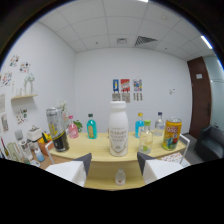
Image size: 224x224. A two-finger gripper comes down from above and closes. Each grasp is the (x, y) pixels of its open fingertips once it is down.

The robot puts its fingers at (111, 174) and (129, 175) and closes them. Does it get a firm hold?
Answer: Yes

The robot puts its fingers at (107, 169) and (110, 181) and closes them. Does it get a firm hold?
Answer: No

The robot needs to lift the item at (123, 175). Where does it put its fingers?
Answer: [[112, 173], [127, 175]]

